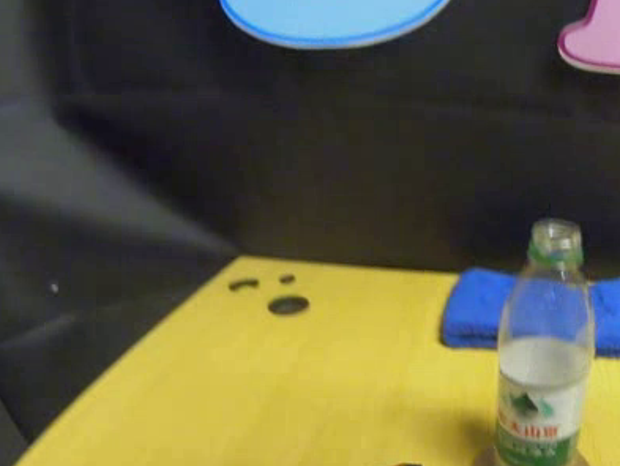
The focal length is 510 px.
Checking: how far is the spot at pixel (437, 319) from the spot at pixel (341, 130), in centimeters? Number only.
27.4
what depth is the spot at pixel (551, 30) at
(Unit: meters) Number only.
0.452
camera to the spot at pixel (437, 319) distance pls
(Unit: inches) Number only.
22.9
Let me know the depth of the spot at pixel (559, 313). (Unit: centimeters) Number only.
25.5
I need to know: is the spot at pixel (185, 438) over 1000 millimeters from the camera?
Nope
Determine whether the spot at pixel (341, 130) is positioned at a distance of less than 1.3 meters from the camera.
Yep
